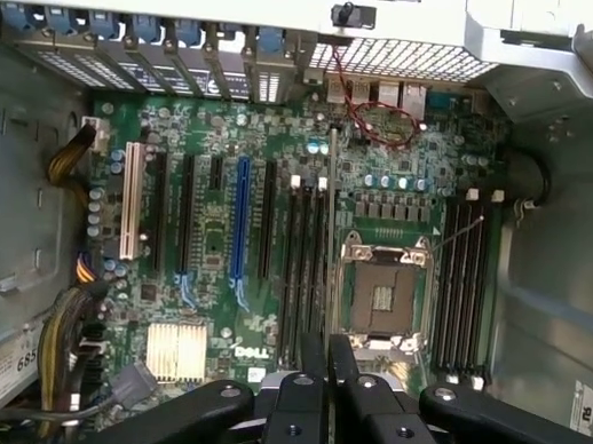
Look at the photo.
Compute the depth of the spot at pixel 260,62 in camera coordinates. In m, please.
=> 0.23 m.
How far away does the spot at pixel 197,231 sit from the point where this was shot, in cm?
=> 35 cm.
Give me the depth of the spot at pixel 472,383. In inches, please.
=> 15 in.
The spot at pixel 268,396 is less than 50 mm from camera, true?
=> No.
